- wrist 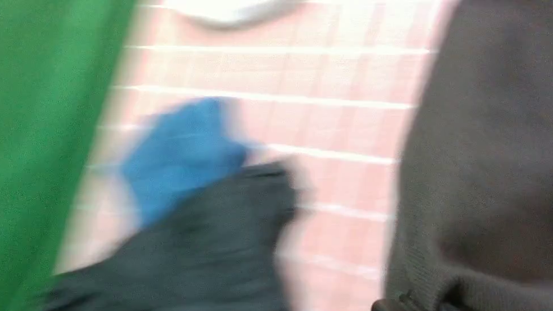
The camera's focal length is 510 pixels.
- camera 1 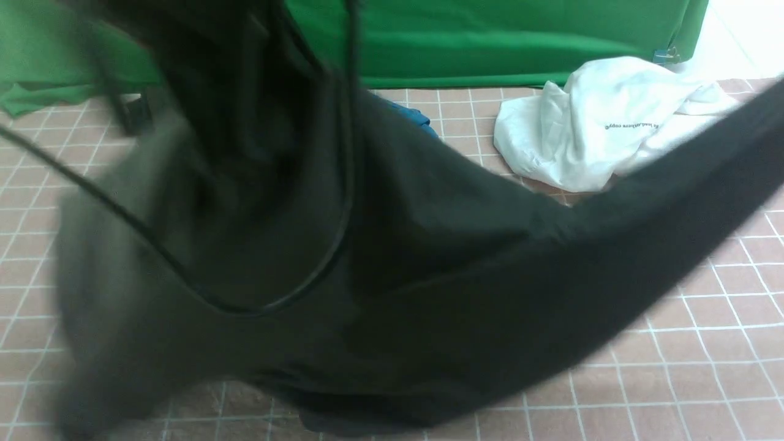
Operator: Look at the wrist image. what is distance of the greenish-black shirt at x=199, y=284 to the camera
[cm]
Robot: 46.5 centimetres
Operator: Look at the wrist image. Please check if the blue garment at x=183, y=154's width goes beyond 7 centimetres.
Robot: Yes
